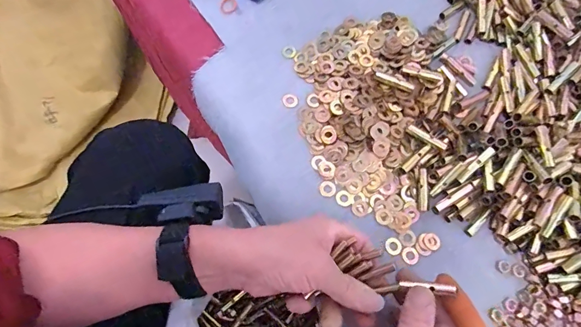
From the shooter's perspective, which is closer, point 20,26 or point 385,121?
point 385,121

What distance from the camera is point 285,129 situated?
394 millimetres

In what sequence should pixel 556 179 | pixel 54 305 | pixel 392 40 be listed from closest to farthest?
pixel 54 305 < pixel 556 179 < pixel 392 40

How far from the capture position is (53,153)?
72.0 cm

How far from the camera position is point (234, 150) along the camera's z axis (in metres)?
0.41

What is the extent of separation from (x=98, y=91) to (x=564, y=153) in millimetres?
761

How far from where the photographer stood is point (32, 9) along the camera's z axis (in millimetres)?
692

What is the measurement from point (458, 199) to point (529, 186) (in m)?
0.07

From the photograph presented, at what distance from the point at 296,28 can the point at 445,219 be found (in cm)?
26.3

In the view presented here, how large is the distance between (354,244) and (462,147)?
16.5 centimetres

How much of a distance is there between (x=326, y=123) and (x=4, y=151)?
0.66 m

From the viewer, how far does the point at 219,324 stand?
0.48 meters

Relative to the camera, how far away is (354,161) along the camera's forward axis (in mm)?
378

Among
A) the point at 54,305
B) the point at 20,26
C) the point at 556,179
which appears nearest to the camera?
the point at 54,305

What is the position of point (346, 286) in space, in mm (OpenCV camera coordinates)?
(45, 100, 298)

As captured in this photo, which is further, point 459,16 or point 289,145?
point 459,16

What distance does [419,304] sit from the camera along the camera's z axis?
0.923 ft

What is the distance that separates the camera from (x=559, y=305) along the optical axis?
13.54 inches

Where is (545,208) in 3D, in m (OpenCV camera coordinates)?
(0.237, 0.041, 0.343)

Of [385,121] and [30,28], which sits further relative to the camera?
[30,28]

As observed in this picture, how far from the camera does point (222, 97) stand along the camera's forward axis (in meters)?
0.41

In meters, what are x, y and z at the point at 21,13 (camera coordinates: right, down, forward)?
(-0.498, -0.277, 0.681)

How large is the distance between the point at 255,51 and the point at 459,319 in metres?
0.32
